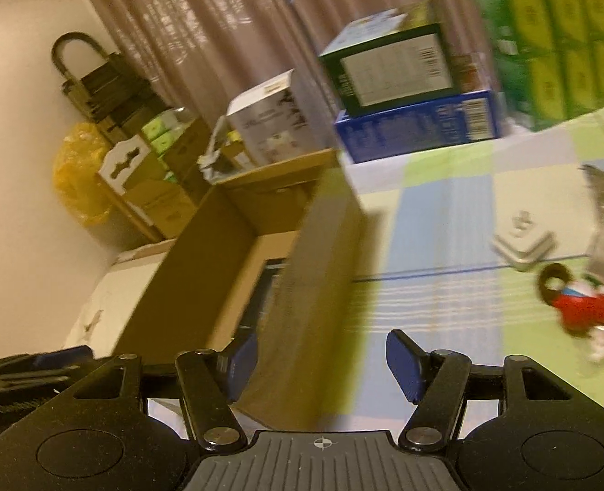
<question>camera to the surface at column 565, row 361 distance pls
I need it in centimeters. A rough figure will do.</question>
<answer>23 cm</answer>
<question>What distance separates the surface at column 359, row 211 from the camera? I need it in centimeters. A rough figure will do.</question>
<answer>47 cm</answer>
<question>Estimate the distance from the camera to the white charger at pixel column 524, row 242. I need it in centimeters. A rough figure will do.</question>
<answer>31 cm</answer>
<question>Seen from the camera, which is farther off, the surface at column 541, row 467 or the surface at column 122, row 186?</question>
<answer>the surface at column 122, row 186</answer>
<question>Which has the larger depth value, the surface at column 368, row 239 or the surface at column 285, row 45?</question>
<answer>the surface at column 285, row 45</answer>
<question>So how far away from us is the surface at column 198, row 61 in this picture? I need it in centimeters. A rough figure will do.</question>
<answer>155 cm</answer>
